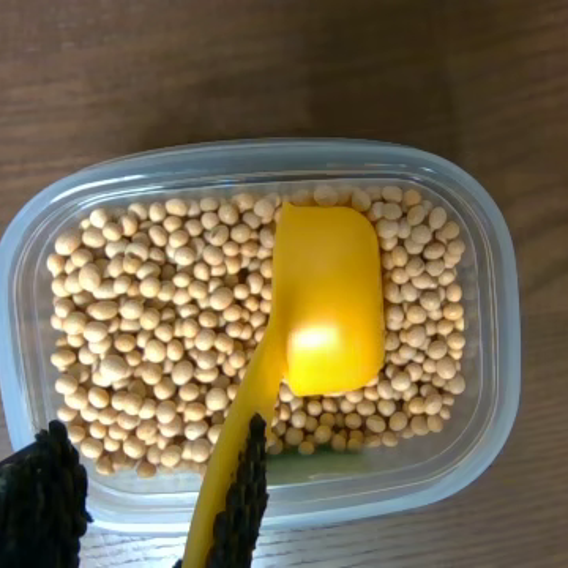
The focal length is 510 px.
Along the gripper's pointing direction, would the yellow scoop located at (321, 346) lie beyond a 0.95 in advance? Write 1 for yes and 0 for no.
1
